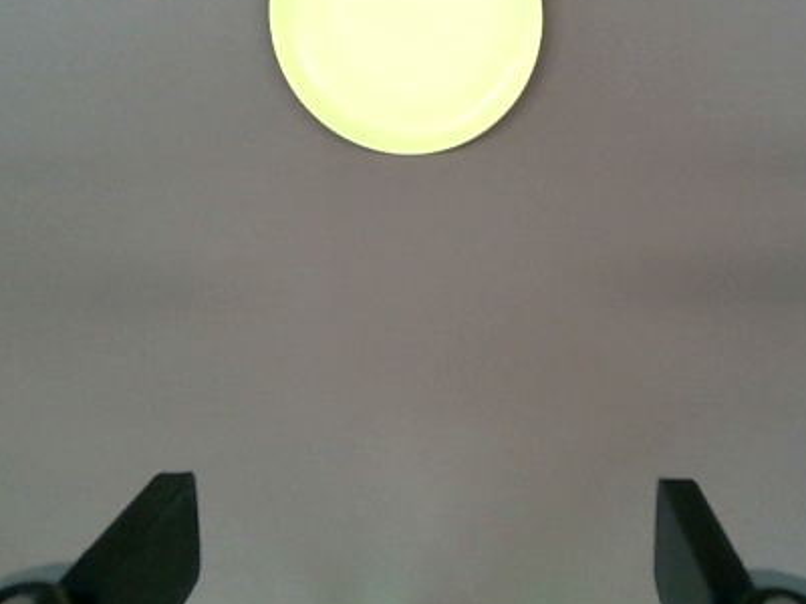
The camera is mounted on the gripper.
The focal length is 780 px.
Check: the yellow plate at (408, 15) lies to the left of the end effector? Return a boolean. true
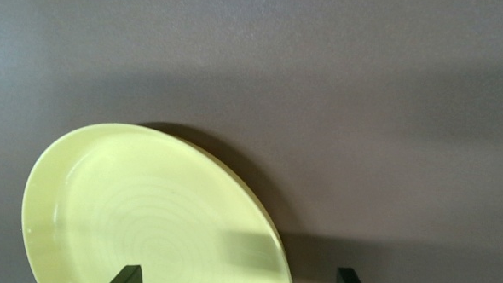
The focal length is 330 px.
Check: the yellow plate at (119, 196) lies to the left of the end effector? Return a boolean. true
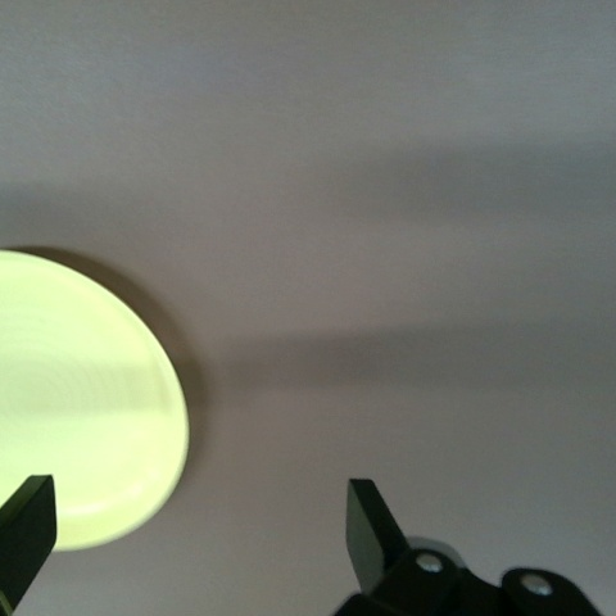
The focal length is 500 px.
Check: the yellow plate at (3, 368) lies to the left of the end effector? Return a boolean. true
